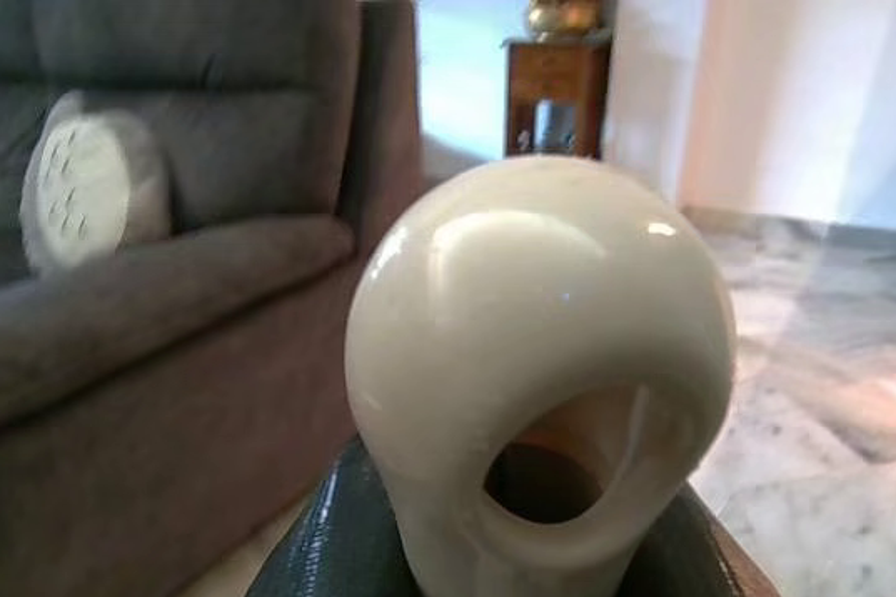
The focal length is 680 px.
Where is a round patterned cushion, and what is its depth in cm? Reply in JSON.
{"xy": [87, 182], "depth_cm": 97.8}
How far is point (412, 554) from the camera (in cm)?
6.0
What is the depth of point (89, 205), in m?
0.970
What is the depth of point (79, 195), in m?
0.978
